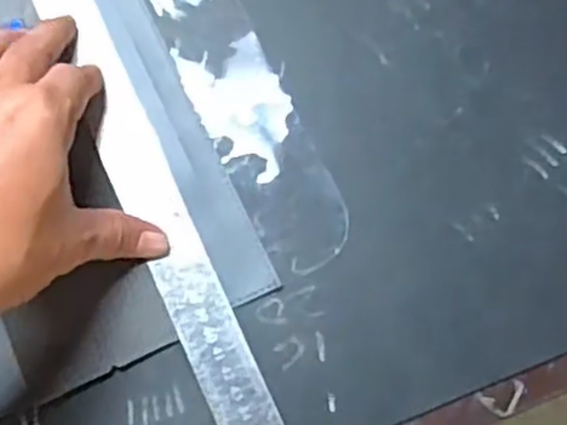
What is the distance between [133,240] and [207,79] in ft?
0.319

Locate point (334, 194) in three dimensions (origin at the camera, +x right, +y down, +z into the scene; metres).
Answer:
(0.026, -0.009, 0.406)

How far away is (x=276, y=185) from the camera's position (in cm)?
40.6

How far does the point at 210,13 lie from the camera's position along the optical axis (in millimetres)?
430

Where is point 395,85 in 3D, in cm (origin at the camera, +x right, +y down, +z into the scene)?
(5.9, -6.7, 42.3)

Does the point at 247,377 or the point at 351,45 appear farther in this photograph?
the point at 351,45

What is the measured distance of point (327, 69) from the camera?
16.68 inches

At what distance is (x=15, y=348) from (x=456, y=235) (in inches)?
8.66

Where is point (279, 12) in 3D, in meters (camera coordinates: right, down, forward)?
(-0.002, -0.109, 0.433)

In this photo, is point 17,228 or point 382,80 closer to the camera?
point 17,228

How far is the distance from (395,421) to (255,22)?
217 millimetres

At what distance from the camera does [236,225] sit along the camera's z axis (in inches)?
15.78

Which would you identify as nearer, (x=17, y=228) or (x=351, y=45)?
(x=17, y=228)

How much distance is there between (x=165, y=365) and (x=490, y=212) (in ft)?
0.581

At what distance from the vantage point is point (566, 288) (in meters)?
0.402

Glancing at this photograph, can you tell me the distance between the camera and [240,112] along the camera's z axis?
415 millimetres

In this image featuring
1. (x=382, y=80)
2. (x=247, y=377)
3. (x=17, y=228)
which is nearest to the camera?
(x=17, y=228)

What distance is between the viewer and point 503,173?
0.414 meters

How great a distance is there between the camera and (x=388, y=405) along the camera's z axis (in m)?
0.387

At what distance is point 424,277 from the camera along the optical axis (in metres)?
0.400

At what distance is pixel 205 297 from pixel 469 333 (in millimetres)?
129

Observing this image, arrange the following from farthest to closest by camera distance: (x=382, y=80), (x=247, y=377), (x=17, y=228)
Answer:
(x=382, y=80)
(x=247, y=377)
(x=17, y=228)

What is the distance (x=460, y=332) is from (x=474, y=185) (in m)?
0.074
